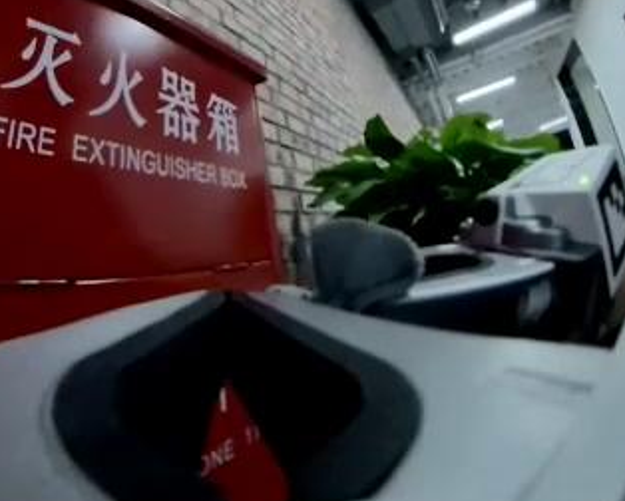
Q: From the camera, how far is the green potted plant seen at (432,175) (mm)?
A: 519 mm.
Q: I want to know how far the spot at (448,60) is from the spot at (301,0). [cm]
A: 374.6 cm.
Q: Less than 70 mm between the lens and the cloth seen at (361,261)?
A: No.
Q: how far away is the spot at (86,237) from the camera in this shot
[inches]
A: 5.9 in.
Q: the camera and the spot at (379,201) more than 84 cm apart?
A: No.
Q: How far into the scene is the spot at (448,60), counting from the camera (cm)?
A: 386.9 cm.
